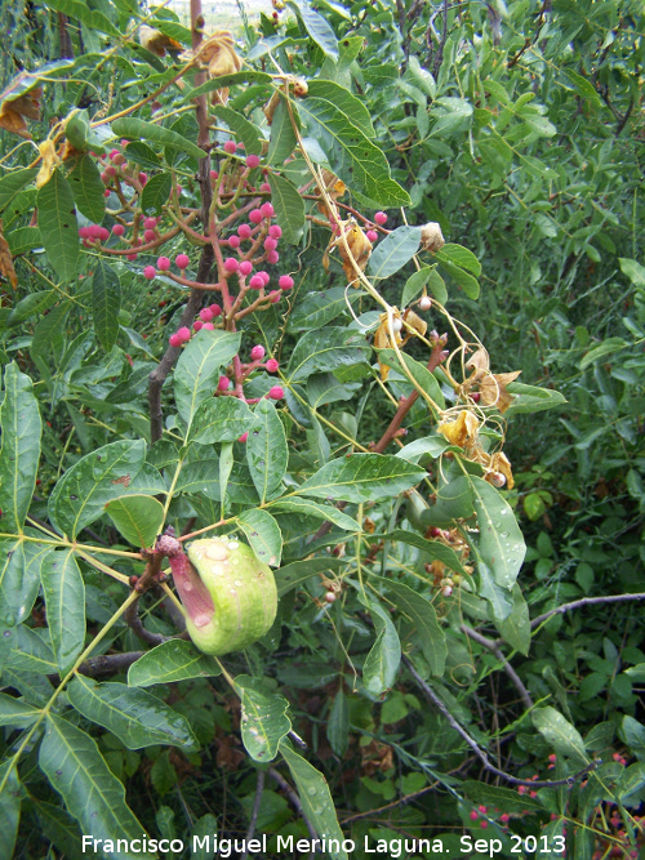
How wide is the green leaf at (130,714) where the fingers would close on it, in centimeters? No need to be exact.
2 centimeters
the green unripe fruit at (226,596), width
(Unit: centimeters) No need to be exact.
4 centimeters
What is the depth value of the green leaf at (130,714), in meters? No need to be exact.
0.29 meters
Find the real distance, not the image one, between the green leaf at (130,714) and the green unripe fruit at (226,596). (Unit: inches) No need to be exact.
3 inches
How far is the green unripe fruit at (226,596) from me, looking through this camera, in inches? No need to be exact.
10 inches
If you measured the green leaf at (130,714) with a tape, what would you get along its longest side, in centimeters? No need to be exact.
5 centimeters
